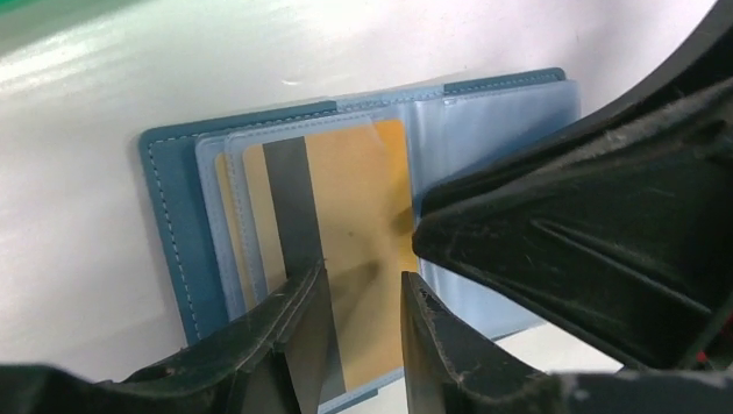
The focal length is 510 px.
Question: Estimate how far from the lens pixel (438, 7) is. No need to be exact.
Answer: around 18cm

Question: Need depth of pixel (324, 141) from the camera. No need to be exact.
Answer: around 15cm

Question: Can you see whether pixel (474, 183) or pixel (645, 248) is farther from the camera?
Answer: pixel (474, 183)

Question: Which is nearest the camera out of pixel (599, 240) and pixel (393, 233)?
Answer: pixel (599, 240)

Question: Guess how far pixel (122, 264) is from the lens. No need to be exact.
Answer: around 13cm

